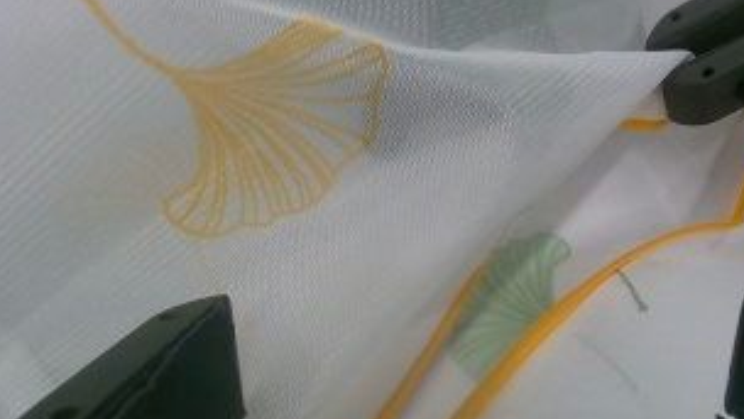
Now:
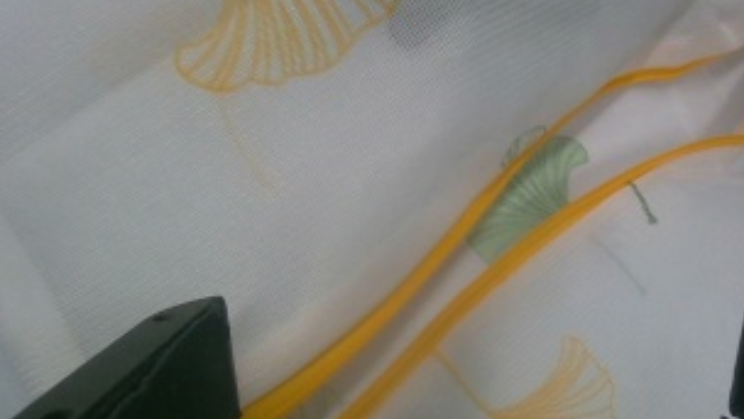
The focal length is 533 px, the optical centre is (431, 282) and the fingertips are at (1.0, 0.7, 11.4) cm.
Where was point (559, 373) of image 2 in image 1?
out of view
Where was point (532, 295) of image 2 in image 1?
[524, 404]
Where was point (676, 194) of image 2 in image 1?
[665, 278]
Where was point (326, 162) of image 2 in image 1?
[314, 299]
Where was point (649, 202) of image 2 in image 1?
[638, 289]
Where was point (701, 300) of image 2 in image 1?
[696, 387]
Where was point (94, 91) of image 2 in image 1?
[84, 252]
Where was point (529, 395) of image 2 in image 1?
out of view
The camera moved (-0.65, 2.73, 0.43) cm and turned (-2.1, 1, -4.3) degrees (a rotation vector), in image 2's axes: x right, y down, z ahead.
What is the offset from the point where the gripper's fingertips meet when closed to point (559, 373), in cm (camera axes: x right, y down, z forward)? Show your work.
In image 1: out of view, so can't triangulate
Depth ≈ 14.3 cm
Right of the camera = (x − centre x) × depth ÷ focal length = (559 − 431) × 14.3 ÷ 533 = 3.4 cm
Down from the camera = (y − centre y) × depth ÷ focal length = (373 − 282) × 14.3 ÷ 533 = 2.4 cm
Offset = (right, down, depth) − fingertips = (3.4, 2.4, 14.3) − (1.0, 0.7, 11.4) = (2.4, 1.7, 2.9) cm
Between the fingers? no
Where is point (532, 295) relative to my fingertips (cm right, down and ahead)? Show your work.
In image 1: (524, 404)
Lens distortion: small
Corrected for the turn = (524, 404) rotated by (2.1, -1, 4.3) degrees = (505, 390)
Parallax in y = 390 − 295 = 95 px
Pixels from centre = 390 − 282 = 108 px
Depth = (focal length × move down − pixels from centre × move ahead) ÷ parallax = (533 × 2.73 − 108 × 0.43) ÷ 95 = (1455.09 − 46.44) ÷ 95 = 1408.65 ÷ 95 = 14.8 cm
Right of the camera = (x − centre x) × depth ÷ focal length = (532 − 431) × 14.8 ÷ 533 = 2.8 cm
Down from the camera = (y − centre y) × depth ÷ focal length = (295 − 282) × 14.8 ÷ 533 = 0.4 cm
Offset = (right, down, depth) − fingertips = (2.8, 0.4, 14.8) − (1.0, 0.7, 11.4) = (1.8, -0.3, 3.4) cm
Between the fingers? no
